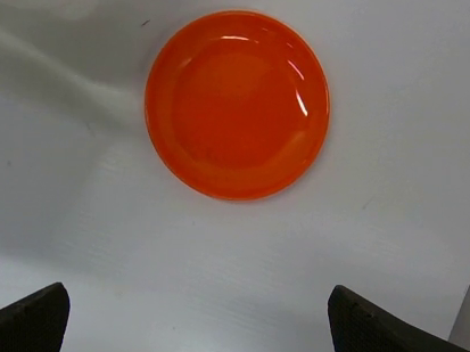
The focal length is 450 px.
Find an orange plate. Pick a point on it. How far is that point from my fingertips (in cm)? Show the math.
Where the fingertips would meet: pixel (197, 293), depth: about 14.9 cm
Orange plate: pixel (236, 105), depth: about 36.9 cm
Ahead = object depth - fingertip depth = 36.9 - 14.9 = 22.0 cm
Right of the fingertips: about 2.3 cm
Down from the fingertips: about -12.7 cm
Total distance = sqrt(ahead^2 + right^2 + down^2) = sqrt(22.0^2 + 2.3^2 + (-12.7)^2) = 25.5 cm
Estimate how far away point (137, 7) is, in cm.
36.0
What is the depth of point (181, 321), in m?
0.387
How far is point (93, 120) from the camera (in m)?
0.366
